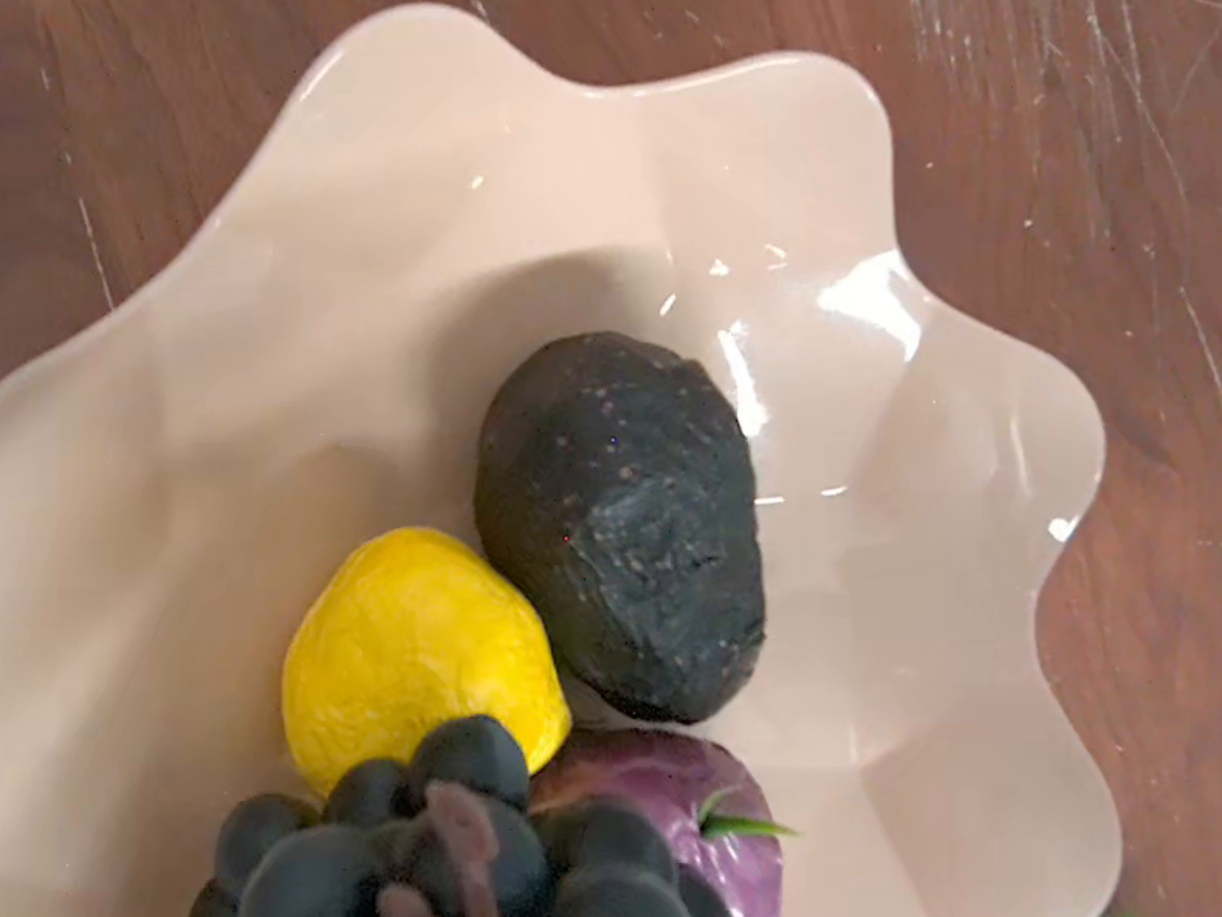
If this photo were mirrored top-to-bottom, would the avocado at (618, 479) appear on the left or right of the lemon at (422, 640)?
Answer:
right
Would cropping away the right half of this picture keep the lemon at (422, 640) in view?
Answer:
yes
